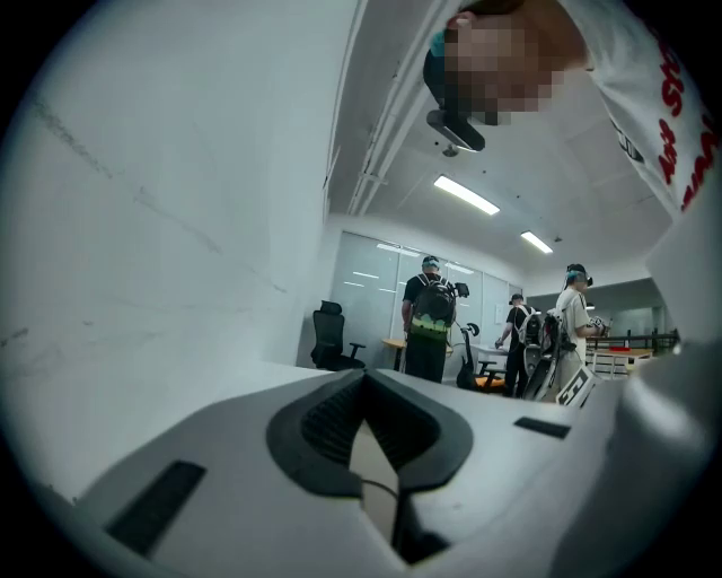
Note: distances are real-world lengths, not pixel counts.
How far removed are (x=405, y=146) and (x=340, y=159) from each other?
1019mm

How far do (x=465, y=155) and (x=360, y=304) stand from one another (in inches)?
111.80

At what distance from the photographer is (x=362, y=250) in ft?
8.631

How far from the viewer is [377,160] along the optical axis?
1.635 m

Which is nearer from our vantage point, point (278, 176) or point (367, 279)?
point (278, 176)

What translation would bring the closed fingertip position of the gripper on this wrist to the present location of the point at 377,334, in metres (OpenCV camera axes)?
(0.247, 0.635, 2.393)

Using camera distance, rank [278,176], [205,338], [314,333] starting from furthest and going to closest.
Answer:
[314,333], [278,176], [205,338]

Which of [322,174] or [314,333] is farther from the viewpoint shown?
[314,333]

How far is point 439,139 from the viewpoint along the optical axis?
184.2 centimetres

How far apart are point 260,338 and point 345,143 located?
2.735 meters

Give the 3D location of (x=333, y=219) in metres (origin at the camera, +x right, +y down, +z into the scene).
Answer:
(-0.425, -1.094, 2.552)

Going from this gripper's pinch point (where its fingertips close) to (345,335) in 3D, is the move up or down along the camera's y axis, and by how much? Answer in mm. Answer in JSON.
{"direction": "down", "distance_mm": 625}

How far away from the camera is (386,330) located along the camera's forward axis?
8.330ft

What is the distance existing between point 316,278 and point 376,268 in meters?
0.933

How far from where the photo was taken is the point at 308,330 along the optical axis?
2153mm

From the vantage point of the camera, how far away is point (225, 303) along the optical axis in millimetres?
295

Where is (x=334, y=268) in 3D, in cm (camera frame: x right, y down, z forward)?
(-38.0, -30.7, 246.5)

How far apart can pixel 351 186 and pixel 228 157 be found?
9.672 ft

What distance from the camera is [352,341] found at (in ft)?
7.920

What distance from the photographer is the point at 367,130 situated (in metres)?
1.835

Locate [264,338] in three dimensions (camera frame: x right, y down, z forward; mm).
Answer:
(-371, 191, 597)

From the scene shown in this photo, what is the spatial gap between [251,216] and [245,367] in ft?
1.398

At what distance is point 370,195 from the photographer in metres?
2.158

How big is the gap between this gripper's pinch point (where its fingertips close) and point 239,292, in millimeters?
383

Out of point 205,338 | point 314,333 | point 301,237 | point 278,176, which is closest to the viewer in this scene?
point 205,338

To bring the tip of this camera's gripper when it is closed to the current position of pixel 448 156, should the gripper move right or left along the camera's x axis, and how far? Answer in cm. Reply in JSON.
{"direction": "right", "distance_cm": 91.2}

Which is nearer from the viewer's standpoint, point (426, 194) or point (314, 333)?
point (314, 333)
